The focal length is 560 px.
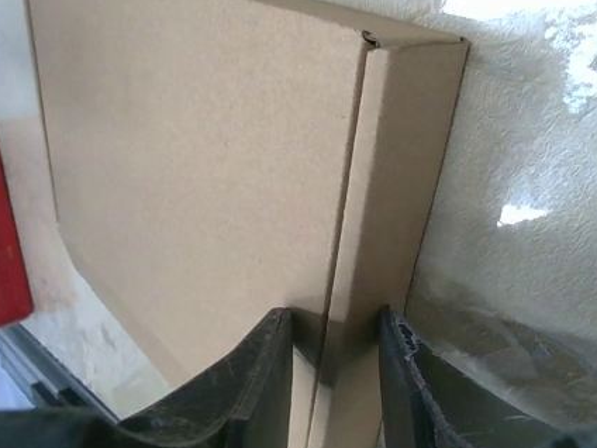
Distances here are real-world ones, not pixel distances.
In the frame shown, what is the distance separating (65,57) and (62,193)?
0.240 ft

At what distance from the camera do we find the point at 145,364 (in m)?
0.34

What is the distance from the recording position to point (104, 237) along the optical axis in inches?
9.52

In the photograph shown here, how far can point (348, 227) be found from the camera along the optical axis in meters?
0.12

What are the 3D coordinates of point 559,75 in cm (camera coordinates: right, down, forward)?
(5.2, -3.0, 10.8)

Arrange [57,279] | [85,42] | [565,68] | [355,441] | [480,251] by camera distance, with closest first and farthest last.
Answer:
[565,68] < [480,251] < [355,441] < [85,42] < [57,279]

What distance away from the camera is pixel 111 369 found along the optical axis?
1.300ft

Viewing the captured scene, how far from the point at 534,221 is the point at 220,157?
0.08 m

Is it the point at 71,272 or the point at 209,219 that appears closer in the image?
the point at 209,219

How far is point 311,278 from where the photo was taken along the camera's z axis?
13.3 cm

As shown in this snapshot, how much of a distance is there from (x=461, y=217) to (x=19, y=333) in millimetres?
634

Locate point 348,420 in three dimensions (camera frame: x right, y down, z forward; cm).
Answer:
(1.4, 5.5, 15.3)

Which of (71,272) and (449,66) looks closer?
(449,66)

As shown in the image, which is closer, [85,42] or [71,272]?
[85,42]

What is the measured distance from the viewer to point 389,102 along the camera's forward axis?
10.8 centimetres

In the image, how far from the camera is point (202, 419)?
0.07 metres

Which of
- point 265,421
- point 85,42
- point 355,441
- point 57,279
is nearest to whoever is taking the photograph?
point 265,421

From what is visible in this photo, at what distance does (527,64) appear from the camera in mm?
113

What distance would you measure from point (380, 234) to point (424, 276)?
29mm

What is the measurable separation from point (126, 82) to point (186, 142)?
0.130 feet

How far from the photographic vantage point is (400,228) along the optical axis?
0.433ft

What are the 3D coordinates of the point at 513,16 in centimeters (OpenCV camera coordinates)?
(4.4, -4.3, 11.3)

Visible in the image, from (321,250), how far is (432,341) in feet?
0.15
